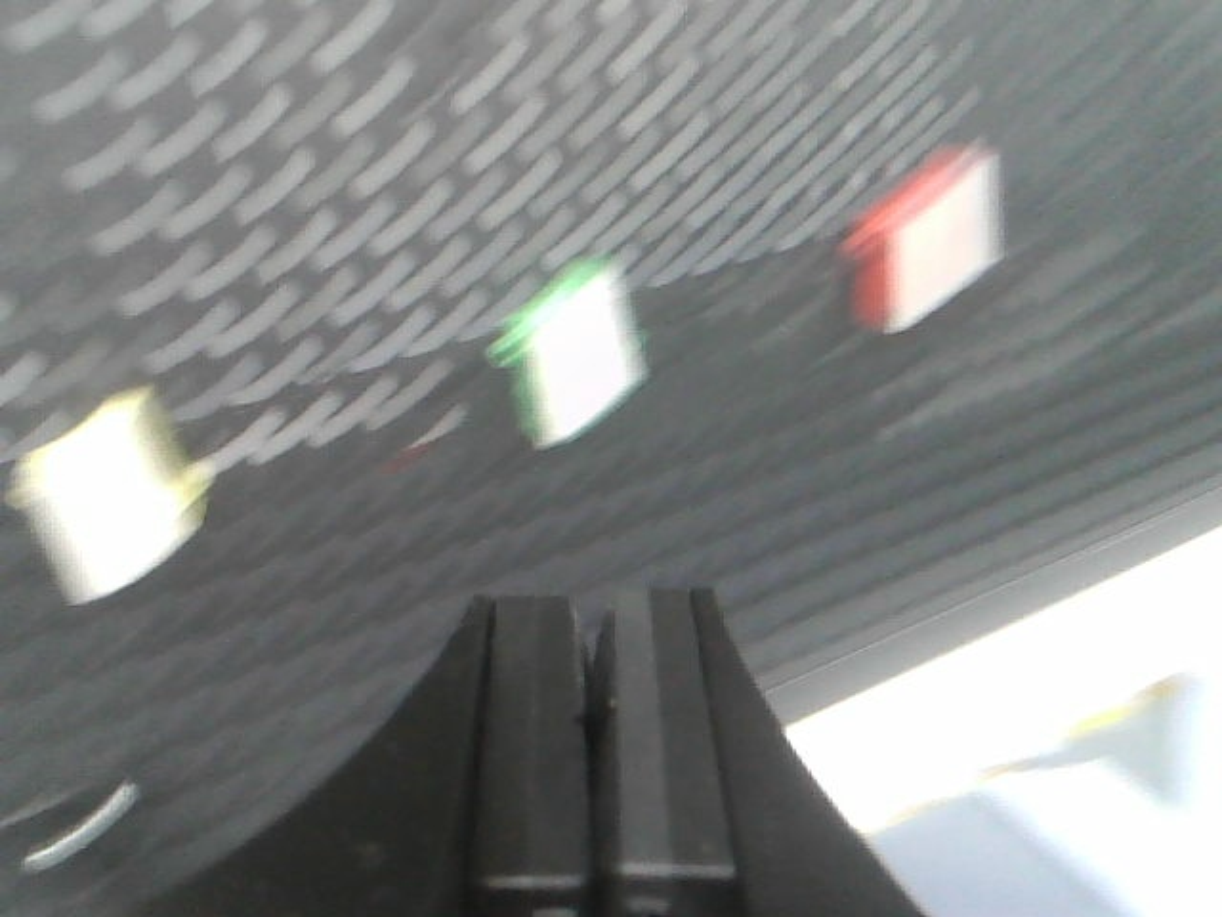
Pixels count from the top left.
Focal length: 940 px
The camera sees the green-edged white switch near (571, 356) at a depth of 28.3 cm.
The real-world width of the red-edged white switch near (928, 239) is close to 6.8 cm.
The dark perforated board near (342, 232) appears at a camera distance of 24.8 cm.
